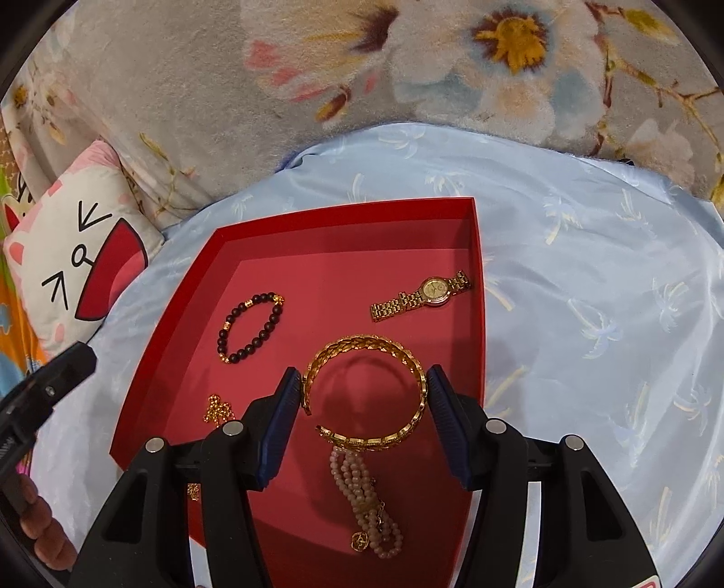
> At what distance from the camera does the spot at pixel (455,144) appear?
~22.6 cm
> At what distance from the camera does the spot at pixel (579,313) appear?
~15.4 cm
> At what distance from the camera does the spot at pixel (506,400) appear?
~14.3 cm
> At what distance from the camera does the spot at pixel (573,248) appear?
~16.5 cm
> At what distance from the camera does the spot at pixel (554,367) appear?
~14.3 cm
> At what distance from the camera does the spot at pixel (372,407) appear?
~16.1 cm
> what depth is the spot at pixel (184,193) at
~38.3 cm
